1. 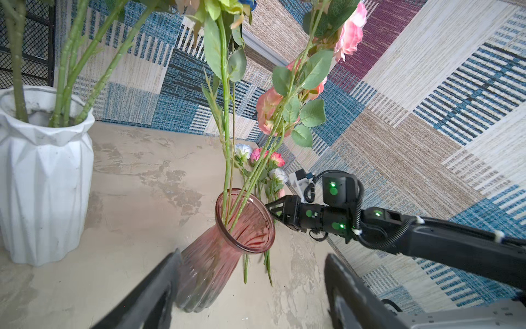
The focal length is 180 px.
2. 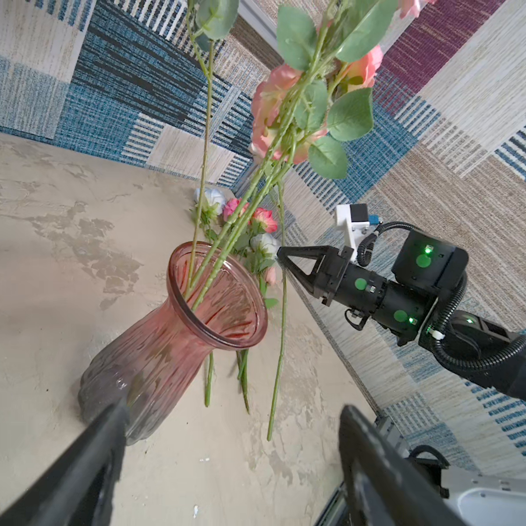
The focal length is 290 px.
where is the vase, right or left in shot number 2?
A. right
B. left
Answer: B
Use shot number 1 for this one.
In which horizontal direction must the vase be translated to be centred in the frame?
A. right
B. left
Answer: A
